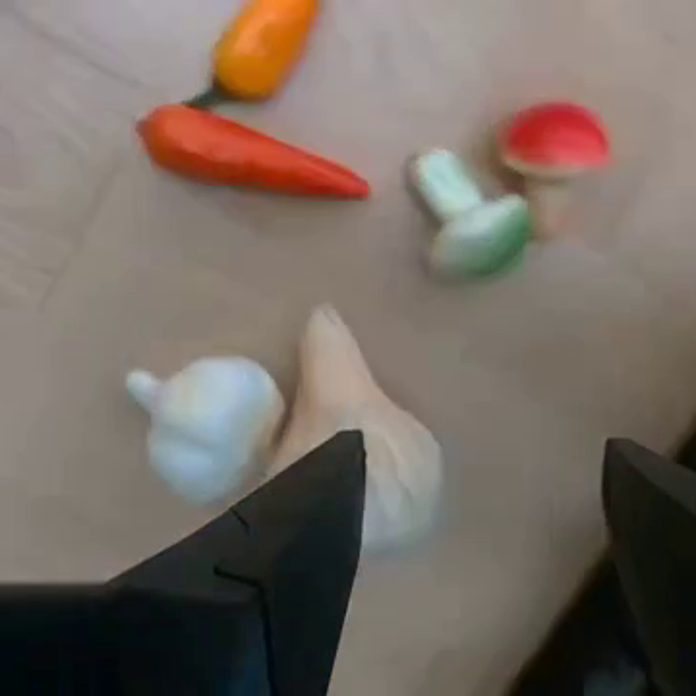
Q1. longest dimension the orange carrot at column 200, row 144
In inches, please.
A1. 2.1

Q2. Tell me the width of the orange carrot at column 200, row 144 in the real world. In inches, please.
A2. 0.5

